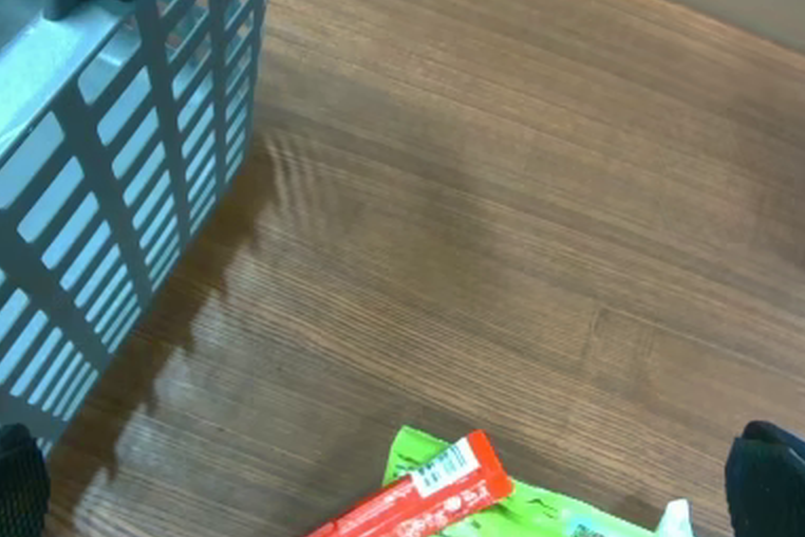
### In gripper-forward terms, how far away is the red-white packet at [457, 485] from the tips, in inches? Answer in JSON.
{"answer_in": 6.9}

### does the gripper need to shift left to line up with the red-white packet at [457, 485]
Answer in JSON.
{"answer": false}

